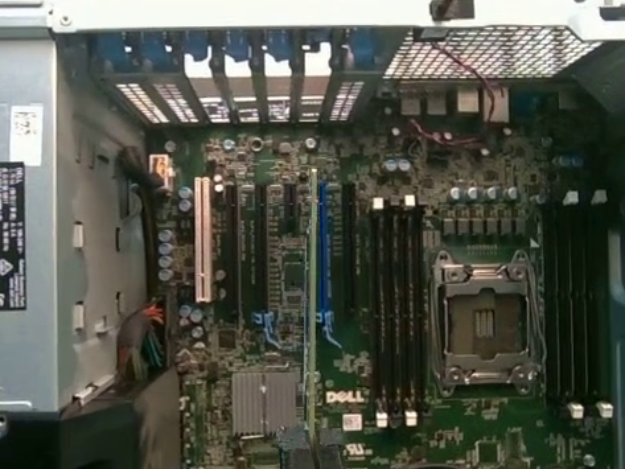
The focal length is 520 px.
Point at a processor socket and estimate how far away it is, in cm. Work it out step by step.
Pixel: (489, 344)
Endpoints: (488, 266), (488, 383)
Size in the image = 383 - 266 = 117 px
True size ~ 8.3 cm
Depth = focal length * true size / size in the image = 520 * 8.3 / 117 = 36.9 cm
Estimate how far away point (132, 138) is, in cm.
33.9
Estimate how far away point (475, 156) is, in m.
0.372
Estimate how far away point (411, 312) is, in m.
0.367
